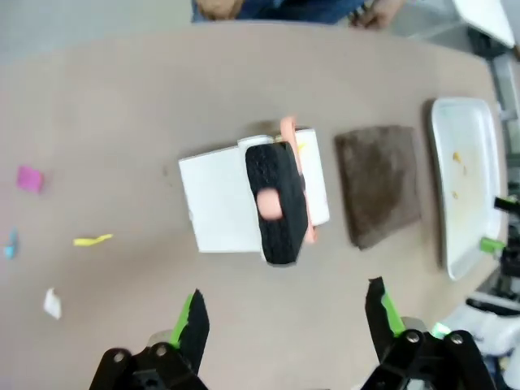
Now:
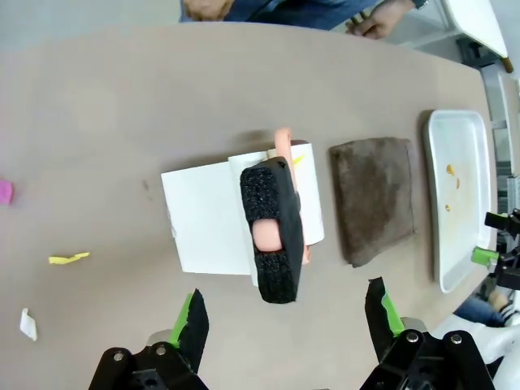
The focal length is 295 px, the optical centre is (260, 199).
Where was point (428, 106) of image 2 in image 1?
[431, 94]
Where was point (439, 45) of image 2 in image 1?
[448, 36]
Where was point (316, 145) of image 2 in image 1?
[321, 132]
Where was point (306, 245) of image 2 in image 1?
[312, 225]
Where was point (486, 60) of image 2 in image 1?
[496, 50]
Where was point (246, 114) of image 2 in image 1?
[255, 106]
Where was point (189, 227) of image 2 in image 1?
[204, 208]
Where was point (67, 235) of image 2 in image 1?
[92, 218]
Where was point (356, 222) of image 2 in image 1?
[362, 206]
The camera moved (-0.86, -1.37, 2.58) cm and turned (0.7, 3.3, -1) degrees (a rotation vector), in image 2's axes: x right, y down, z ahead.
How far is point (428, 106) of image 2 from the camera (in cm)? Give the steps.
Same point in image 1: (431, 94)
Lens distortion: too large to triangulate
Depth by eye ≈ 47.8 cm
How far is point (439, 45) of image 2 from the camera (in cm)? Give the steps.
Same point in image 1: (448, 36)
Lens distortion: too large to triangulate
Depth by eye ≈ 199.1 cm
